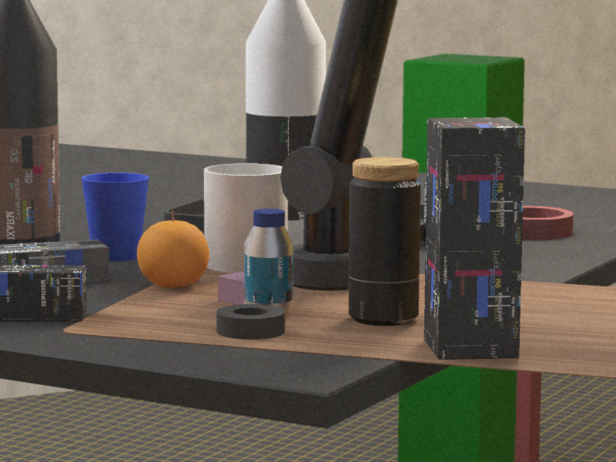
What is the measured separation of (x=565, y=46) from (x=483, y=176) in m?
3.882

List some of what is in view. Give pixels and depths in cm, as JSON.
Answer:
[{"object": "jar", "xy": [384, 241], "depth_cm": 180.8}, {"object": "cup", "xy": [116, 211], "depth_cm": 212.0}]

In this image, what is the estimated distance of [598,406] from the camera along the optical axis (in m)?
4.859

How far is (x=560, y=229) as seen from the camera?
2290 mm

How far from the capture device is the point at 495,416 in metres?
3.709

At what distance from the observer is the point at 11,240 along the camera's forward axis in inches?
80.42

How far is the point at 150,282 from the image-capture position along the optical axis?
2.028 m

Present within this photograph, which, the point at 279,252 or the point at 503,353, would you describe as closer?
the point at 503,353

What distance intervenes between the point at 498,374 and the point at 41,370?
2074 mm

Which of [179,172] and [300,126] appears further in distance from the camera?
[179,172]

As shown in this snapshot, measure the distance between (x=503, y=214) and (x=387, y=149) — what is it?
11.825 feet

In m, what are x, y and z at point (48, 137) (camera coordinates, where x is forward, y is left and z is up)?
(2.045, 0.269, 0.097)

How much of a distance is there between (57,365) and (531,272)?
1.961 ft

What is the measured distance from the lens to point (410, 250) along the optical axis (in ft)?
5.966

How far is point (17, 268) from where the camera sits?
72.89 inches

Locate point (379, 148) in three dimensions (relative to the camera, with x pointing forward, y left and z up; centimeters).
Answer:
(526.9, -19.0, 21.9)

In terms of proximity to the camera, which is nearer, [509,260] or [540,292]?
[509,260]

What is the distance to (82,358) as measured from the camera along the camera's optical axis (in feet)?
5.583
